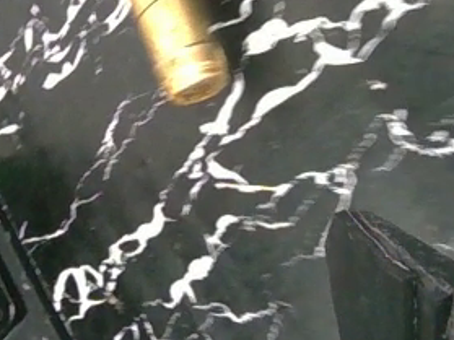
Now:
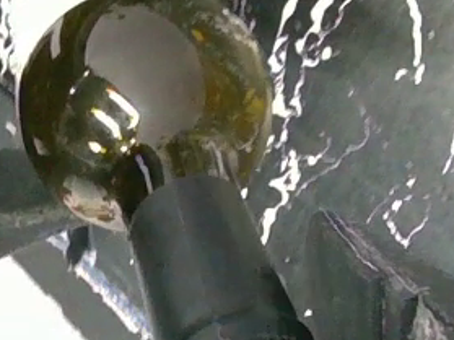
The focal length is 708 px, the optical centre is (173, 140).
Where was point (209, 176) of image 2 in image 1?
moved
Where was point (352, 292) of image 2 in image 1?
on the gripper
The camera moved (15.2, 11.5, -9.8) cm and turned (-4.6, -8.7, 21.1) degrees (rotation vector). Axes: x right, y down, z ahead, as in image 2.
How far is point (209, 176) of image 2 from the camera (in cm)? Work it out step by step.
Match in image 1: it moved, so can't triangulate
Estimated depth: about 15.5 cm
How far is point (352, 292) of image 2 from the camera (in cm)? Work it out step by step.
Match in image 1: it moves with the camera, so can't triangulate
Estimated depth: about 11.5 cm
